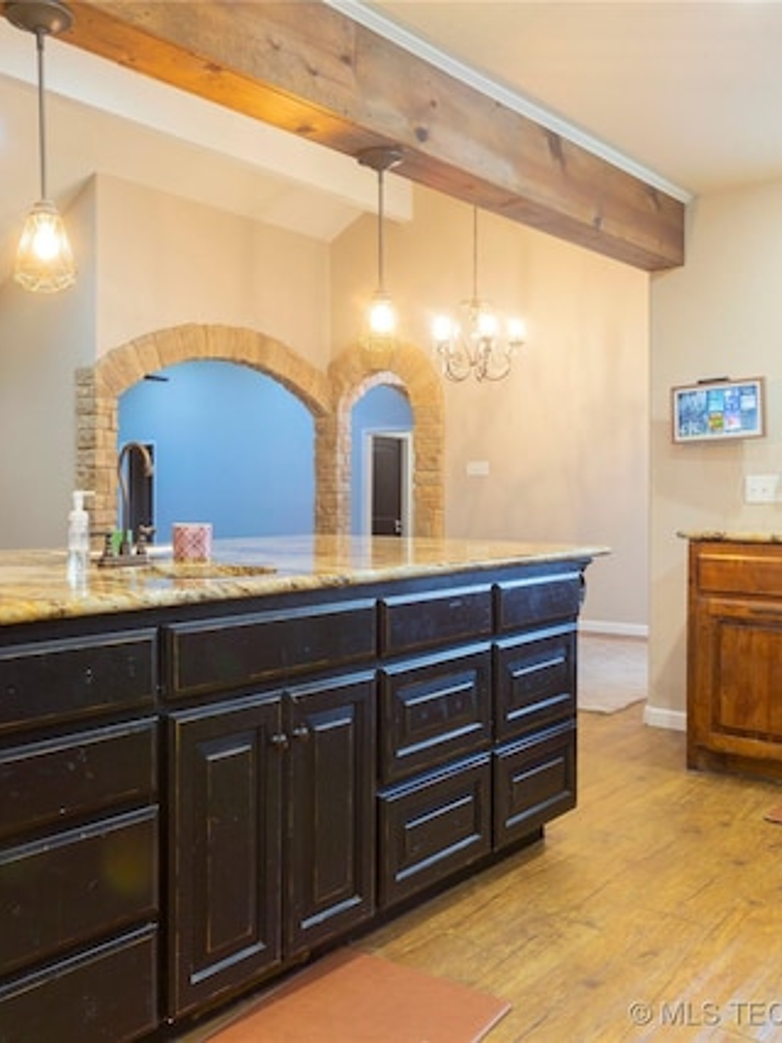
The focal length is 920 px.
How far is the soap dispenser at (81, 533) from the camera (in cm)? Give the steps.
Edge pixels: (80, 489), (77, 589)
Physical size: about 24.5 cm
Apparent size = sqrt((80 - 77)^2 + (589 - 489)^2) = 100 px
Depth = focal length * physical size / apparent size = 920 * 24.5 / 100 = 225.4 cm
